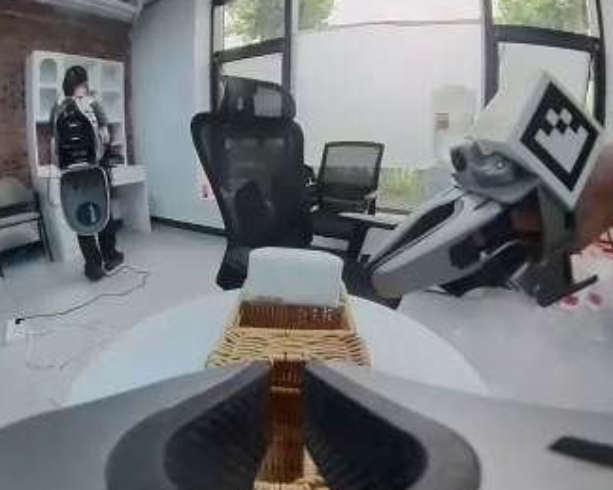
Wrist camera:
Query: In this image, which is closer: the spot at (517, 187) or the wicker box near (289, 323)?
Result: The spot at (517, 187)
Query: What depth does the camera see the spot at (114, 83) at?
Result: 2.37 m
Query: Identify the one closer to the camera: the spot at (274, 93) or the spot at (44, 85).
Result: The spot at (274, 93)
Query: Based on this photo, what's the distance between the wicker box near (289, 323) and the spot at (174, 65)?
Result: 3.19 m
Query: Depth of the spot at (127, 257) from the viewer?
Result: 2.24 m
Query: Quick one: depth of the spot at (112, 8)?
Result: 1.98 m
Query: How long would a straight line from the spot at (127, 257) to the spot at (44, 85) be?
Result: 1.79 m
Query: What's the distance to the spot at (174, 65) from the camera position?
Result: 2.43 m
